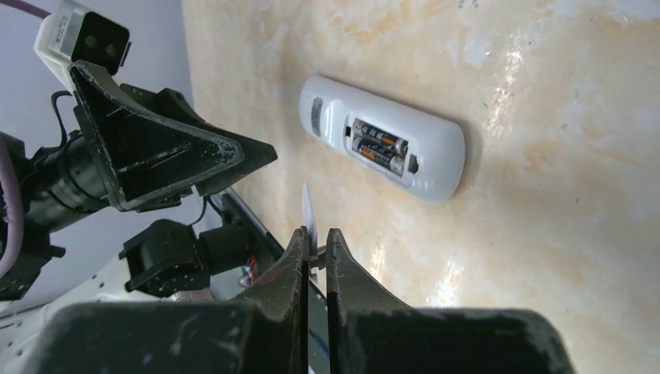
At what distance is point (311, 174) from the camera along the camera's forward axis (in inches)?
12.14

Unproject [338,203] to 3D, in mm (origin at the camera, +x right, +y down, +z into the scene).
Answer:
(7, 12, 282)

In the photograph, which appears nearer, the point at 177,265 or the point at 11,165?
the point at 11,165

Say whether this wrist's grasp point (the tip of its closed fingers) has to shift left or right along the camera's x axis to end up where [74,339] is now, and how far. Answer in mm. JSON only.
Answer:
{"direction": "left", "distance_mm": 21}

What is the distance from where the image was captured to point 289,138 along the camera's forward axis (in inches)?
12.98

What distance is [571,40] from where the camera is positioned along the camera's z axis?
0.12m

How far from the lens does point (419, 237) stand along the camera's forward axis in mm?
212

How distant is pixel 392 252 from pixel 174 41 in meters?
0.56

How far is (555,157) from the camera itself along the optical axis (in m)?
0.14

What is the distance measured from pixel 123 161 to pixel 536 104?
0.23 metres

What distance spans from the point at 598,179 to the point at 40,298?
2.836 feet

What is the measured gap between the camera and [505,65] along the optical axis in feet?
0.48

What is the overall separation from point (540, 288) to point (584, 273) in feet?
0.07

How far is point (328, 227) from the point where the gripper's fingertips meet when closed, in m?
0.16

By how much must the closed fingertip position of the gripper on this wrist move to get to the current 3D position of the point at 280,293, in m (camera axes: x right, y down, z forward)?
(-0.008, 0.004, -0.069)

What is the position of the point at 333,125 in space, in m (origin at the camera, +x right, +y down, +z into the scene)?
(0.002, -0.042, 0.224)

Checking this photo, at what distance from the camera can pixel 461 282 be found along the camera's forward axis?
192mm

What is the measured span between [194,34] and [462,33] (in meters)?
0.47

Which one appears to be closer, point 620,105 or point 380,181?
point 620,105

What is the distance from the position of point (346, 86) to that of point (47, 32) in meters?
0.23

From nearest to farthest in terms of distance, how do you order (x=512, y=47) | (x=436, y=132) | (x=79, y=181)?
(x=512, y=47) < (x=436, y=132) < (x=79, y=181)

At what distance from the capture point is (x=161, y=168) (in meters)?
0.22

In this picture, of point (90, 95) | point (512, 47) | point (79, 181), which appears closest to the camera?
point (512, 47)

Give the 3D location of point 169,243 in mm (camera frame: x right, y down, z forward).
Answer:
(-197, 66, 409)

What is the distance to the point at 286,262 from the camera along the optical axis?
10.3 cm

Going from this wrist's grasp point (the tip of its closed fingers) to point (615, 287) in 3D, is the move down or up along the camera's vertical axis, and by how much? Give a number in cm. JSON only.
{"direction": "down", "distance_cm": 1.8}

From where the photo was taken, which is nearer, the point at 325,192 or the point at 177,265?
the point at 325,192
